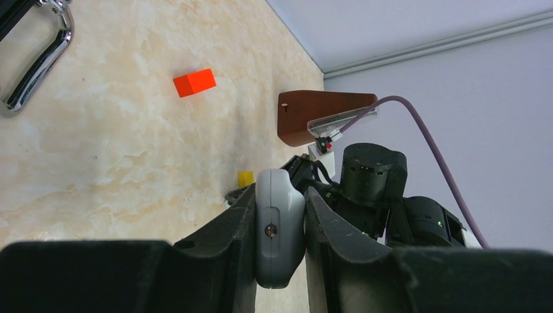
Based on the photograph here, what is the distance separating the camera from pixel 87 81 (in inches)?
10.29

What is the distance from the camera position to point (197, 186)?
14.69 inches

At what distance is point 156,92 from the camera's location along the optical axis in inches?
13.02

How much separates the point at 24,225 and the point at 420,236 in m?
0.355

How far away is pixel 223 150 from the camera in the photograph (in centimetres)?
43.0

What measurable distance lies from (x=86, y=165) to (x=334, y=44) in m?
0.741

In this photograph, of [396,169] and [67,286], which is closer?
[67,286]

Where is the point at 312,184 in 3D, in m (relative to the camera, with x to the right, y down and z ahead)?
(0.042, 0.037, 0.380)

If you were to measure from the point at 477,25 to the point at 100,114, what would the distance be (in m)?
0.934

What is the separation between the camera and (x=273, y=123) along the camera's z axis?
58.3 cm

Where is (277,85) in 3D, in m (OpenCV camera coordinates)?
(-0.008, -0.157, 0.621)

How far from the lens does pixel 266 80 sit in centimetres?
57.7

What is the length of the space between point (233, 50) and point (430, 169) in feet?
2.045

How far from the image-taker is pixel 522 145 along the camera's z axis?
70.3cm

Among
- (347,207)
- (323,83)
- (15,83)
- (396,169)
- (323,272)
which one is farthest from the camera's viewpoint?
(323,83)

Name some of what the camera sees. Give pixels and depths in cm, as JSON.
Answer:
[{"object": "remote control", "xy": [279, 241], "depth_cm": 11.0}]

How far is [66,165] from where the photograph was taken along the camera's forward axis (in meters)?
0.239

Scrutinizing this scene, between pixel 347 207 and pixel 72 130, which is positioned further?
pixel 347 207
